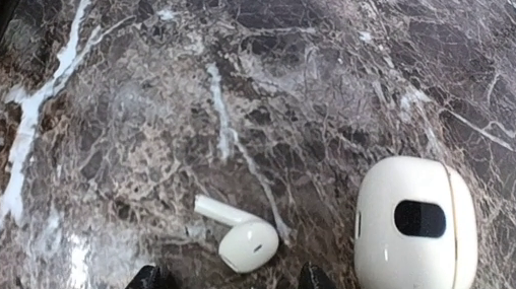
Q: To get the charging case at (415, 242) centred in the shot as soon as possible, should the camera turn right or left?
A: right
Q: If the picture stays fixed, which way must the frame move to put the charging case at (415, 242) in the centre, left or right?
A: right
